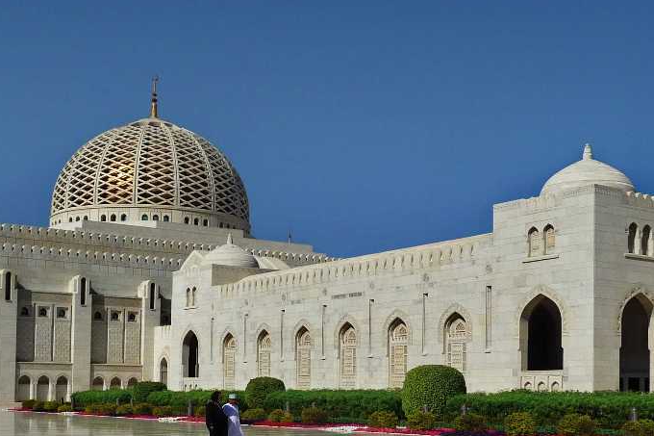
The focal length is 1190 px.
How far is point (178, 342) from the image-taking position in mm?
49625

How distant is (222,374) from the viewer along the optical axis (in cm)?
4623

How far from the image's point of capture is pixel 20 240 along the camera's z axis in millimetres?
51399

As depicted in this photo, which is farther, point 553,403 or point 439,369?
point 439,369

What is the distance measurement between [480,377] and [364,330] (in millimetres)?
6086

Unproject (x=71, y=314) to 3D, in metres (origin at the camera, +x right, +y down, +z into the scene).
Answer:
(-10.72, 4.03, 50.39)

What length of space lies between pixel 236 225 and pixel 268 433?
1382 inches

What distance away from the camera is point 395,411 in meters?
29.1

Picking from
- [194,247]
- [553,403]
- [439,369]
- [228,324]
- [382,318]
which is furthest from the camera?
[194,247]

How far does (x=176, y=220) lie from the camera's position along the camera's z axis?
189 feet

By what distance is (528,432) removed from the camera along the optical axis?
2342 centimetres

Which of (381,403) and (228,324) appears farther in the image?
(228,324)

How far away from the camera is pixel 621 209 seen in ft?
99.5

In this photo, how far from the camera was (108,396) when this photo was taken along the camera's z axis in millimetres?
41594

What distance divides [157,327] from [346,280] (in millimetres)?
15290

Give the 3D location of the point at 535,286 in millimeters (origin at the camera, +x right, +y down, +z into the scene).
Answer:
(5510, 1807, 31427)

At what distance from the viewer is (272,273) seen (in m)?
43.9

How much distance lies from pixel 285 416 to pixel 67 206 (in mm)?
31310

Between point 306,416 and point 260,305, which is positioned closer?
point 306,416

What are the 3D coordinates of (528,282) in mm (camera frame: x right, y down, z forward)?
(5385, 1722, 31740)

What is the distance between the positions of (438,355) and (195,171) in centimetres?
2695

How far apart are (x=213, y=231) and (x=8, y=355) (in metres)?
13.0

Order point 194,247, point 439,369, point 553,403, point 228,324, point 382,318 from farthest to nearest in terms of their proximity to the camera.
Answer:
point 194,247 → point 228,324 → point 382,318 → point 439,369 → point 553,403
